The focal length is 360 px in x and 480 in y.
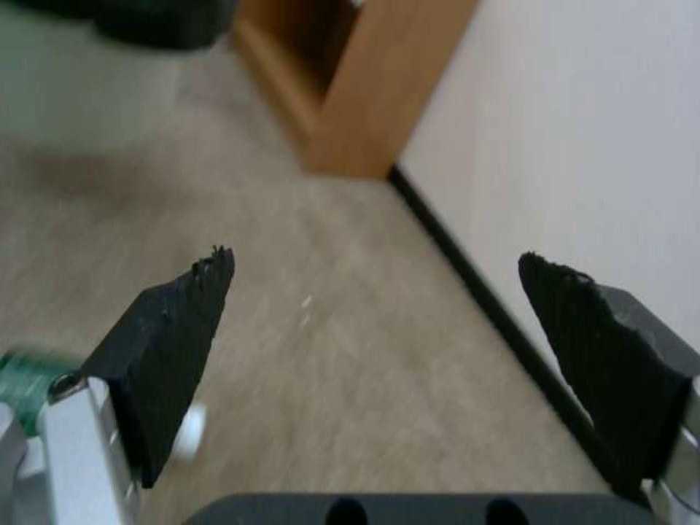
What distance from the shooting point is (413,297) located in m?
0.724

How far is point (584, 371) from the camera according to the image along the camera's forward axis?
97mm

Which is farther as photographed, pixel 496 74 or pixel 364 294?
pixel 496 74

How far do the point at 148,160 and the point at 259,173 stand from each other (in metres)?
0.193

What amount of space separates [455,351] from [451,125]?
42.8 centimetres

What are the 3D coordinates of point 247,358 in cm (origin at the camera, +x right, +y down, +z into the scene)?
(-12.7, 8.8, 43.9)

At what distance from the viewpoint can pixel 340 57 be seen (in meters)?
1.055

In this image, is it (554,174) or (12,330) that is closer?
(12,330)

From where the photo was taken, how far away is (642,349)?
0.262 ft

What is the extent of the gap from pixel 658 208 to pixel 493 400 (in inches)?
15.55

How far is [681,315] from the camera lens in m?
0.624

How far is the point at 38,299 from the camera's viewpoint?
0.351 m

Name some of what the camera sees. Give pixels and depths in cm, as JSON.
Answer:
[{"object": "bottle", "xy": [21, 369], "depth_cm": 25.5}]

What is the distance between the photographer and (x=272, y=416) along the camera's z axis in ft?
1.354

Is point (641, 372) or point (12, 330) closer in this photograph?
point (641, 372)

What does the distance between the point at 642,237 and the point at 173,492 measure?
798 mm

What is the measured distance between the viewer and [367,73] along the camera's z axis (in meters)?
0.724

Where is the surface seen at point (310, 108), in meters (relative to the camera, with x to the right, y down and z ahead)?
(-0.093, -0.271, 0.822)
